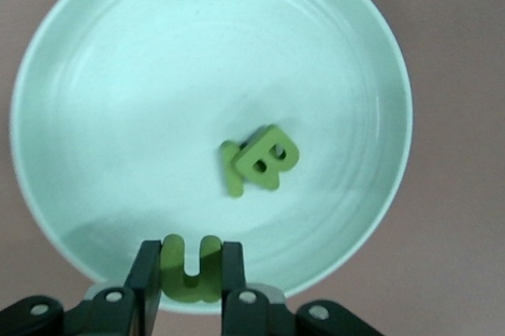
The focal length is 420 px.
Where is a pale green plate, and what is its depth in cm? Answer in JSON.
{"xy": [203, 38], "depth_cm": 21.6}
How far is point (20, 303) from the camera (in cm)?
11.2
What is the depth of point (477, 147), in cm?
24.8
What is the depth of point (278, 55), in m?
0.220
